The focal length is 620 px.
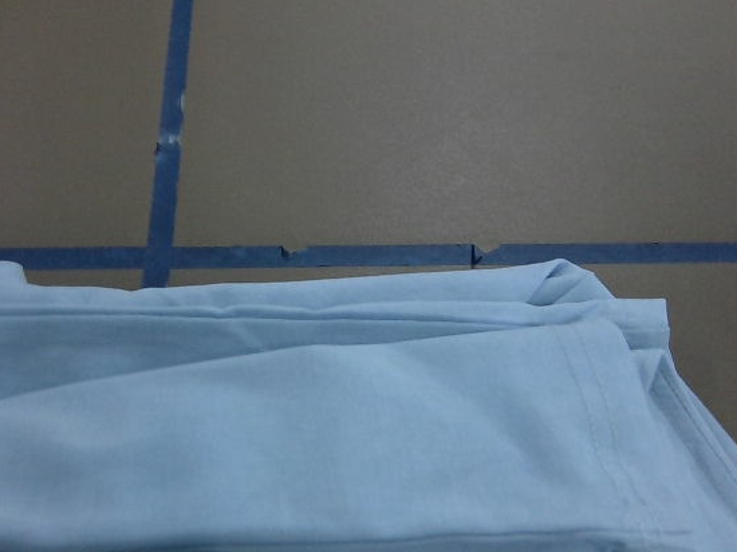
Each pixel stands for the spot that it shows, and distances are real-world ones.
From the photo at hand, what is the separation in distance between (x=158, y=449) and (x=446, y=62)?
23.0cm

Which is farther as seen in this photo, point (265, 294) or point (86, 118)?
point (86, 118)

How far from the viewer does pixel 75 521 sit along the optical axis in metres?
0.167

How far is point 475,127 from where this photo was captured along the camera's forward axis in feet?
0.955

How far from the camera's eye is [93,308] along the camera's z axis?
0.684 ft

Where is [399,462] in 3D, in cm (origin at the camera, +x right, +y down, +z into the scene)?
(0.9, 5.4, 17.8)

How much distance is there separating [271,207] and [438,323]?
0.088m

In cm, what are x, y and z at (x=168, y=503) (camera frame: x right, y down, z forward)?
(-5.5, 6.3, 17.0)

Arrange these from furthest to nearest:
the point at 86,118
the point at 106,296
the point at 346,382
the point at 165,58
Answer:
the point at 165,58
the point at 86,118
the point at 106,296
the point at 346,382

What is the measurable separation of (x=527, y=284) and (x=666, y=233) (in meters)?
0.079

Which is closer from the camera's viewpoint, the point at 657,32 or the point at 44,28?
the point at 44,28

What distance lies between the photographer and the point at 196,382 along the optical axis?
19.5 centimetres

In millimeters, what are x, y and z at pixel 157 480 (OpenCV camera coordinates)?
(-60, 58, 173)

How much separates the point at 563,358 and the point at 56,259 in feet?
0.616

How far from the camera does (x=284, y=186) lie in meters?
0.263

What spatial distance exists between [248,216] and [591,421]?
0.492ft

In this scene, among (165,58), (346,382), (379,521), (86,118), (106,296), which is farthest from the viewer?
(165,58)

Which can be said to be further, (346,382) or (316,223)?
(316,223)

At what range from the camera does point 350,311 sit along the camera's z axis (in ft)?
0.716

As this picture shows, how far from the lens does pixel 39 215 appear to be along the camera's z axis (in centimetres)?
24.4

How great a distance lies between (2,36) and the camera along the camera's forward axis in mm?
293

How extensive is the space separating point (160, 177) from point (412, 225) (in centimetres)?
10.7

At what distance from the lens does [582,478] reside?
17.9cm
